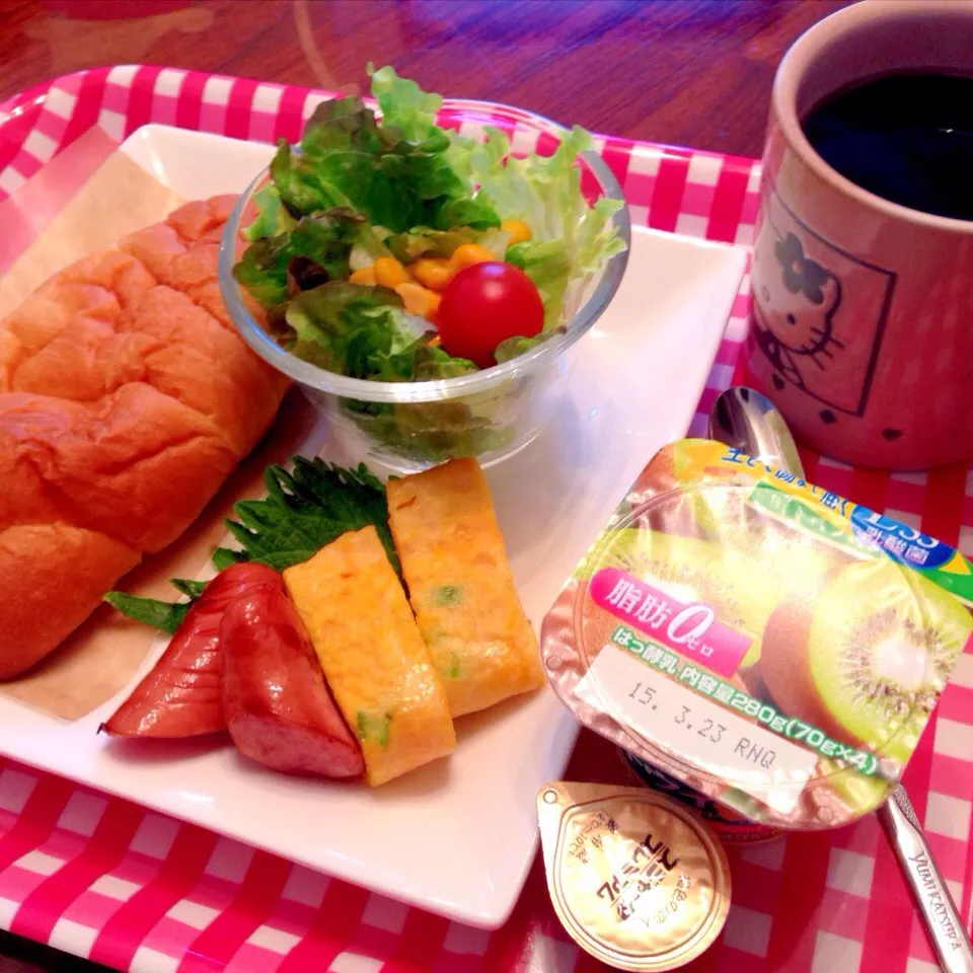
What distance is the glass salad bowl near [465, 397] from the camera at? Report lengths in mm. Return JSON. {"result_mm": 395}
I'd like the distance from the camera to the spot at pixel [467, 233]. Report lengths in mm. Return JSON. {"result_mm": 426}
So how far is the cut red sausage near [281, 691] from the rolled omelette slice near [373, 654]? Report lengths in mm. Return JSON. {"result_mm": 25}
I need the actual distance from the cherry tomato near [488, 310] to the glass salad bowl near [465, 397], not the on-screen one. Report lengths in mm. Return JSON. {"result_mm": 25}
